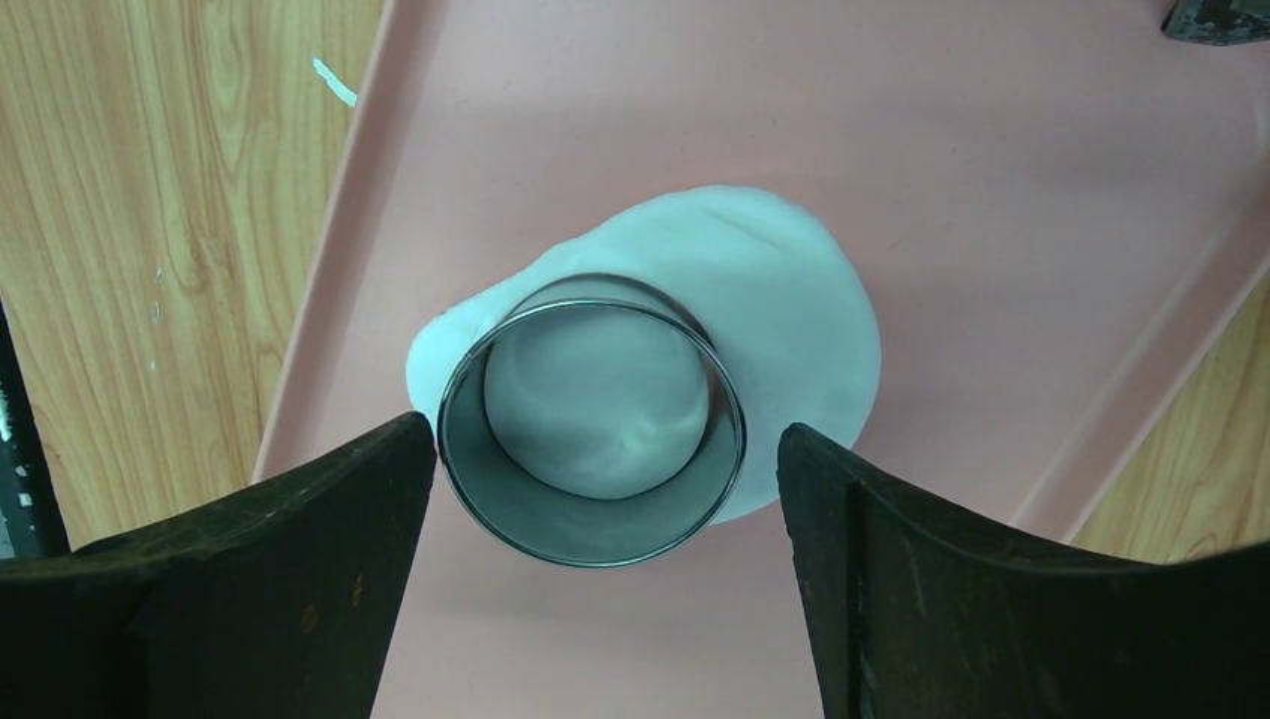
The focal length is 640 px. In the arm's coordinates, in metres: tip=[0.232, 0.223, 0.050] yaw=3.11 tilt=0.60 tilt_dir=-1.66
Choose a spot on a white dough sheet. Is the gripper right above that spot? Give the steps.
White dough sheet: pixel (725, 246)
Where the gripper would land: (604, 389)
Error right in the picture ≈ 0.032 m
Error up in the picture ≈ 0.040 m
Picture right, in the arm's axes = (cos(yaw), sin(yaw)) = (cos(3.11), sin(3.11)) = (-1.000, 0.032)
Picture up, in the arm's axes = (-sin(yaw), cos(yaw)) = (-0.032, -1.000)
Move = error right · picture right + error up · picture up = 0.032 · (-1.000, 0.032) + 0.040 · (-0.032, -1.000) = (-0.033, -0.039) m
Goal = tip + move = (0.232, 0.223) + (-0.033, -0.039) = (0.199, 0.184) m
Distance to move = √((-0.033)² + (-0.039)²) = 0.051 m
Lined up (within 0.02 m)? 0.051 ≥ 0.02, so no
